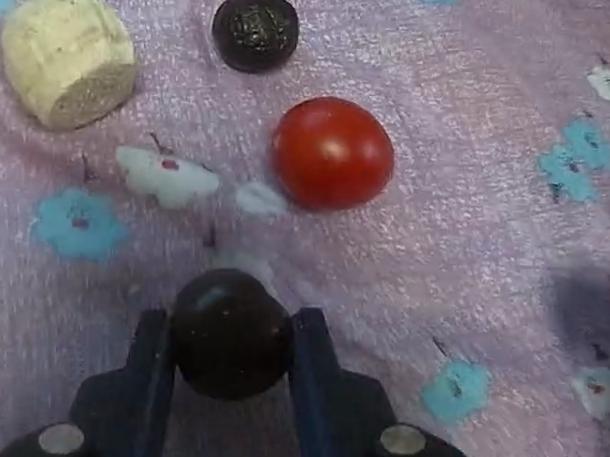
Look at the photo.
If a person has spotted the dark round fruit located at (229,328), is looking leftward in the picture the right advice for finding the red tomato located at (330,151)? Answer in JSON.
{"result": "no"}
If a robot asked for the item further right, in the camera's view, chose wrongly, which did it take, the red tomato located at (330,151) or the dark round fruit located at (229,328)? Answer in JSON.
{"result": "the dark round fruit"}
